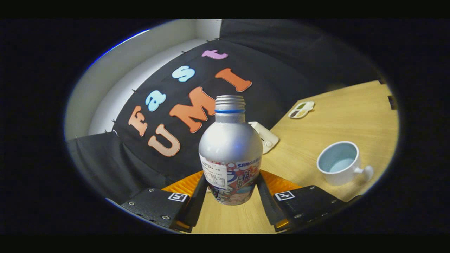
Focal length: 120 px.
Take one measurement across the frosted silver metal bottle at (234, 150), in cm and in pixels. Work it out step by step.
Actual span ≈ 5.9 cm
Endpoints: (198, 150), (262, 150)
Apparent span = 262 − 198 = 64 px
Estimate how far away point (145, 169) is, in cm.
84.2
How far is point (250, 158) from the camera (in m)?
0.094
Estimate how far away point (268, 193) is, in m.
0.081
